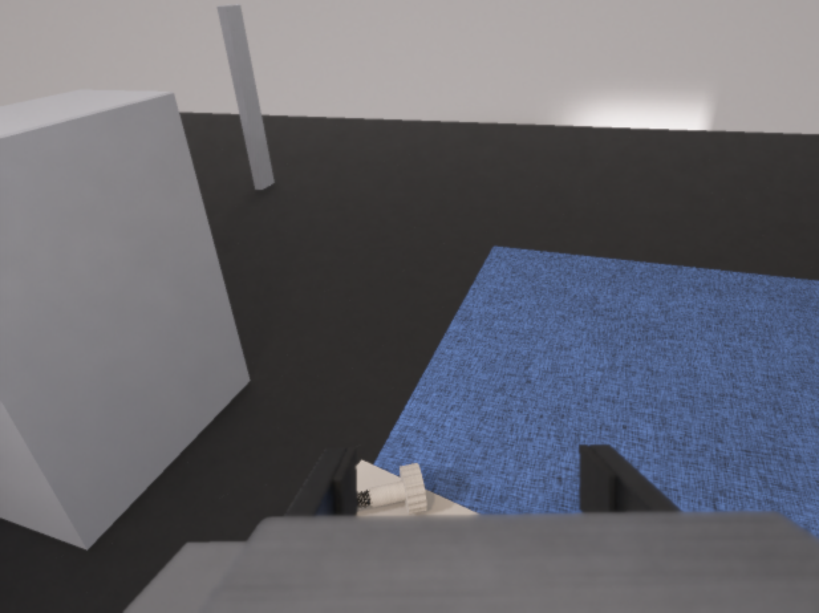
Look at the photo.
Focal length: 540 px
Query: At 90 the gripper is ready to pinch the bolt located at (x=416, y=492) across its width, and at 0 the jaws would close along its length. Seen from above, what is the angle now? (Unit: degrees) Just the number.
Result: 13
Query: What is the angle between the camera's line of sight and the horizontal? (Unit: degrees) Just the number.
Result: 31
